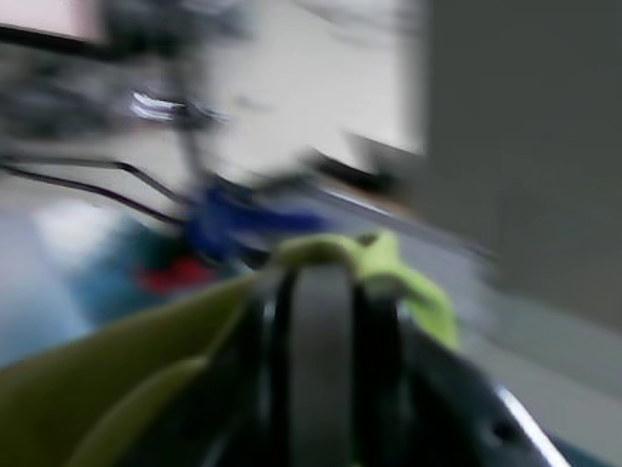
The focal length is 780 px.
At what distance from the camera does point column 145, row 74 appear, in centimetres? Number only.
95.2
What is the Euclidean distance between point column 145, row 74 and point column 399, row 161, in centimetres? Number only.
35.6
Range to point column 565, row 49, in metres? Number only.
0.516
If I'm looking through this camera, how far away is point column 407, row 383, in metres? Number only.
0.092
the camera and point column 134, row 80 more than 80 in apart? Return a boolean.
false
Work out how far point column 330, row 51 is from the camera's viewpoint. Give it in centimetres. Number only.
105.1
